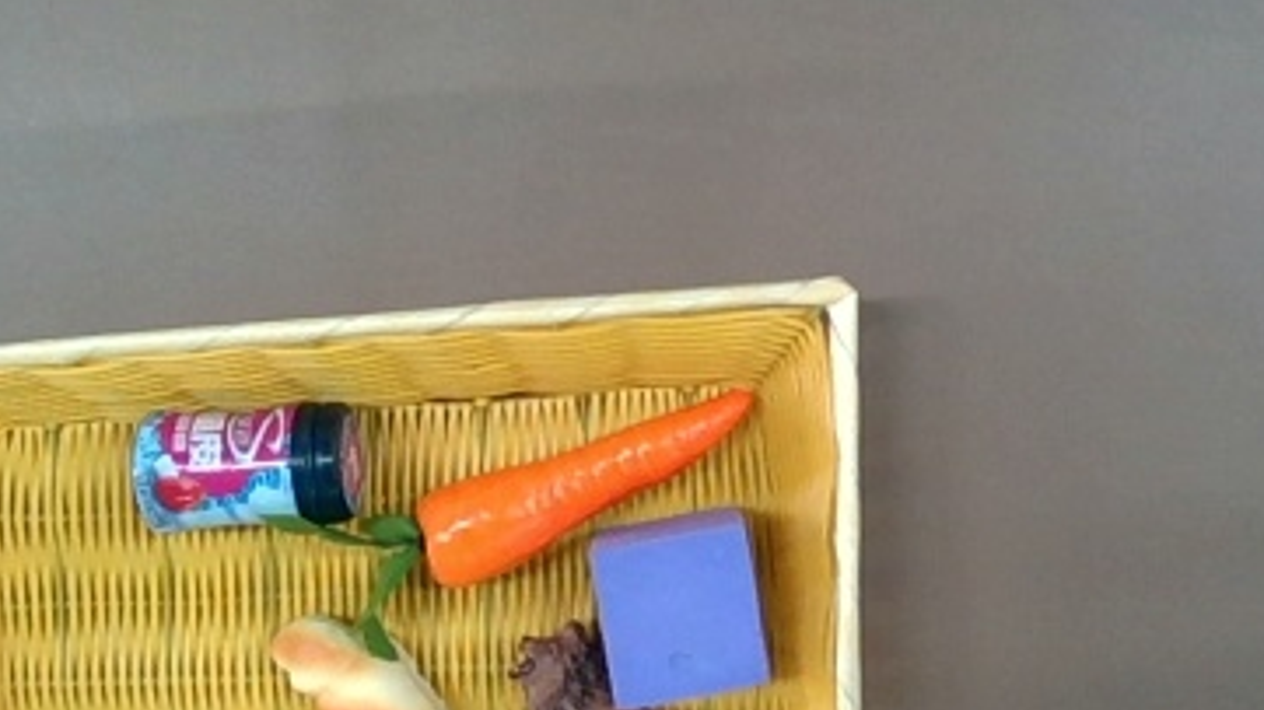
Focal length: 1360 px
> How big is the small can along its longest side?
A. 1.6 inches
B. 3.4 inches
B
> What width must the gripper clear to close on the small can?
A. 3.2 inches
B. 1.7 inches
B
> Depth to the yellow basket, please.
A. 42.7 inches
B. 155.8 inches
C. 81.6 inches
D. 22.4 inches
D
